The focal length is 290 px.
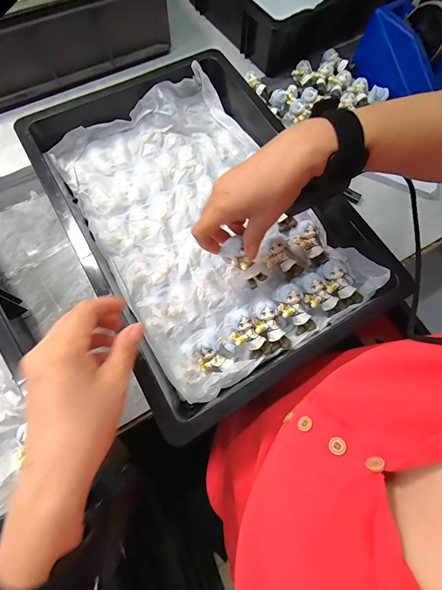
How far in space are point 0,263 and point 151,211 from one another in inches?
8.31

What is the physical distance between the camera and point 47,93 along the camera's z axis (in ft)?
1.562

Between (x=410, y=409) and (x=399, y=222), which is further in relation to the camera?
(x=399, y=222)

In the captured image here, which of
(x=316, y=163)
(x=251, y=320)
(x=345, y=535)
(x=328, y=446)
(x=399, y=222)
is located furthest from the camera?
(x=399, y=222)

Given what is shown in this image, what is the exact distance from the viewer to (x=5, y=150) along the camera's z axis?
443 millimetres

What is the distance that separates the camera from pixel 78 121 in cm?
38.1

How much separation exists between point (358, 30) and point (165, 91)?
1.404ft

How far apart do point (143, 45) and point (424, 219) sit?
1.797 feet

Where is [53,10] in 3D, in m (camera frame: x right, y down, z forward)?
(-0.239, -0.405, 0.406)

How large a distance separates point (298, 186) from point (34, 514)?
0.281 m

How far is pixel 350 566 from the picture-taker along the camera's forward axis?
0.499 feet

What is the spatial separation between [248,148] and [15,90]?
0.383 m

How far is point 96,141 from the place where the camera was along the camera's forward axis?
0.408 m

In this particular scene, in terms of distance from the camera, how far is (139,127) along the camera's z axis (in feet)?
1.379

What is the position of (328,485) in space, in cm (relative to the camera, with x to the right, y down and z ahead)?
(7.0, 12.3, 18.5)

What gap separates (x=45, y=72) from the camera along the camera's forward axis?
0.454 metres

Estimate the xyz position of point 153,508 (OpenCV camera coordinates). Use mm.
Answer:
(-117, 367, 491)

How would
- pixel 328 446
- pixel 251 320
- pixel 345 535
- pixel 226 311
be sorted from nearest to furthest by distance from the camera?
pixel 345 535 → pixel 328 446 → pixel 251 320 → pixel 226 311

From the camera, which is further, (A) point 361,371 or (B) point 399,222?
(B) point 399,222

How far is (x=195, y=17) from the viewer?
53.0cm

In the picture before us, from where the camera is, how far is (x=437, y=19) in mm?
364

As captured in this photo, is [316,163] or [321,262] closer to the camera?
[316,163]

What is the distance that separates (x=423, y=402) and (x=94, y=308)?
0.748 ft
